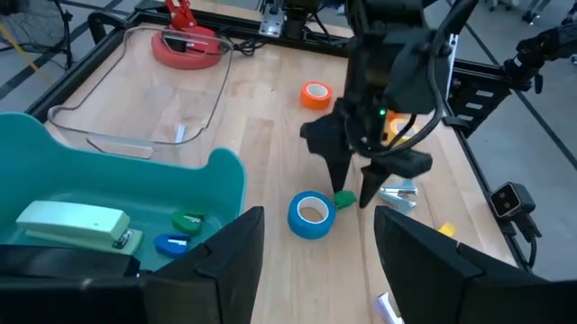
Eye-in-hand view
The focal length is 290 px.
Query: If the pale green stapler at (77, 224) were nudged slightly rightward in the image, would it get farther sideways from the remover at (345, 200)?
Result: no
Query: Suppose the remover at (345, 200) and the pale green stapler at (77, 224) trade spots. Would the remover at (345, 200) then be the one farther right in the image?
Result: no
